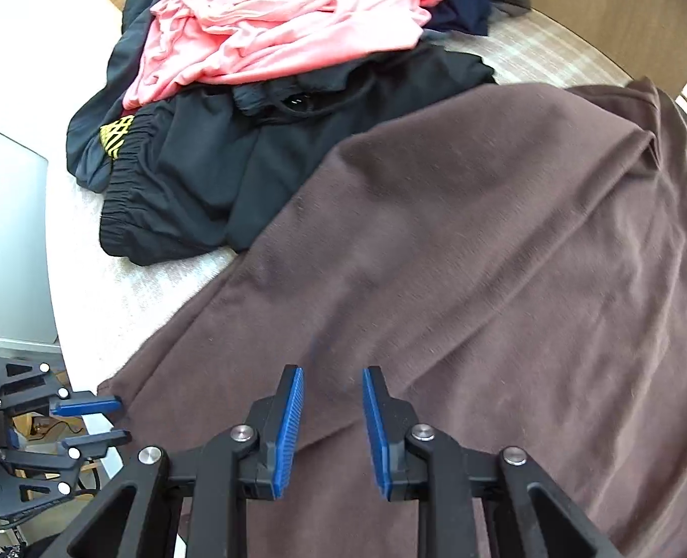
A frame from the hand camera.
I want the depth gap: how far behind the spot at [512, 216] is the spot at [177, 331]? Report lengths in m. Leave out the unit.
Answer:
0.056
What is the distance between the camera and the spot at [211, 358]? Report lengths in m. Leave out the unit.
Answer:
0.188
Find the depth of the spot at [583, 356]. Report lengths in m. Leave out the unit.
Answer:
0.144
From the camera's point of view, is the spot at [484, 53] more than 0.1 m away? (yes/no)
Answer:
Yes
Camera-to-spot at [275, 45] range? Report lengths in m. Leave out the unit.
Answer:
0.206
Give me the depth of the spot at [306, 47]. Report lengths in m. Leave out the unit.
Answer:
0.192
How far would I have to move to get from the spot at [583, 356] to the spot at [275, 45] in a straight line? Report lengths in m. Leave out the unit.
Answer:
0.324
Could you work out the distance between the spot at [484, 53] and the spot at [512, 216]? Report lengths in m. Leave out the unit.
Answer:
0.193
